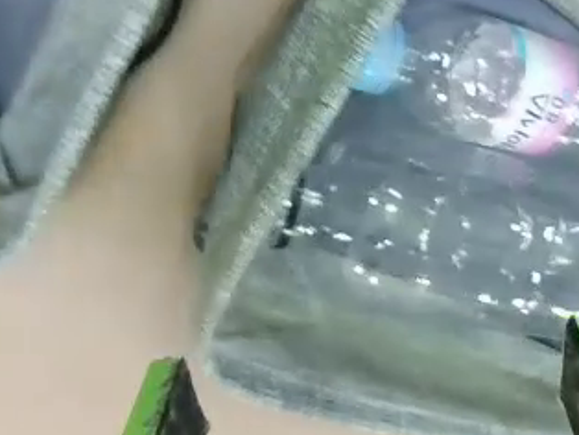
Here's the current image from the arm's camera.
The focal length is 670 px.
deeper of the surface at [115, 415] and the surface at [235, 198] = the surface at [115, 415]
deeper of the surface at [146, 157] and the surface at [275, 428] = the surface at [275, 428]
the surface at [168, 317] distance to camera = 34.9 centimetres
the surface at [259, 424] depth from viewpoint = 38.7 centimetres
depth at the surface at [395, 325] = 34.4 centimetres
